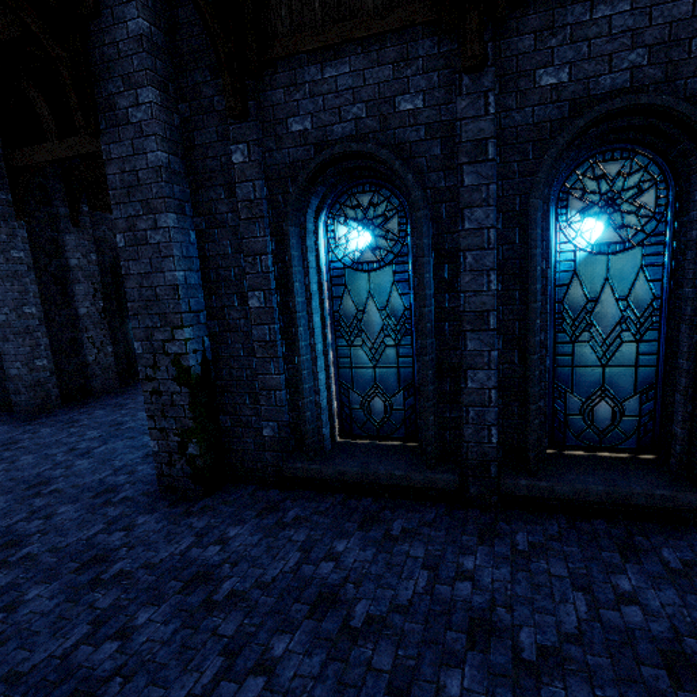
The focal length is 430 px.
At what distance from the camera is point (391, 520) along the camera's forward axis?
18.3ft

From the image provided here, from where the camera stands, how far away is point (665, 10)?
4286mm

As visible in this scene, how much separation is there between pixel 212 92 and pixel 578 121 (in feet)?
15.2

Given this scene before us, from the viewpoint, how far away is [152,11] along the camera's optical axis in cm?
590

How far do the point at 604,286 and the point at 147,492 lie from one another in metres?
7.26

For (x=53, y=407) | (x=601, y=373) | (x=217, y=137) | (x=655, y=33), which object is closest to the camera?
(x=655, y=33)

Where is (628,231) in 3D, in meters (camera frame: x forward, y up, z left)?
(4.99, 1.36, -3.29)

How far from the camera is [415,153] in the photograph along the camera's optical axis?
531 centimetres

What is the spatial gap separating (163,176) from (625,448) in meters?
7.00

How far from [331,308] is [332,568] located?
3.47 meters

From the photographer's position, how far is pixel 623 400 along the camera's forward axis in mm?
5275

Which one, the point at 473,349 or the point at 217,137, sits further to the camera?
the point at 217,137

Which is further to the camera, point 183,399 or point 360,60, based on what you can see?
point 183,399

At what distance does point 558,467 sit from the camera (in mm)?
5281

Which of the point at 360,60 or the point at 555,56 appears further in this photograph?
the point at 360,60

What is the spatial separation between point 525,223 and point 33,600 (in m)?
6.80

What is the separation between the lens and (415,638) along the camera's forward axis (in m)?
3.68

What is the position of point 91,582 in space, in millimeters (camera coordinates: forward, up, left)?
(4863, -2614, 2848)

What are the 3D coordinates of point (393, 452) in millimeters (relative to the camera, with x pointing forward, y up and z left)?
(6140, -1497, -666)

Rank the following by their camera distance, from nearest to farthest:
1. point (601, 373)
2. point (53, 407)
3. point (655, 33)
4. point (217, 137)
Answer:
point (655, 33) → point (601, 373) → point (217, 137) → point (53, 407)

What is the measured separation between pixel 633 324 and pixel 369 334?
336cm

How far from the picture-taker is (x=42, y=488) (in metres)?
7.50

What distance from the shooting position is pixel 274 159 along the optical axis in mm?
5932
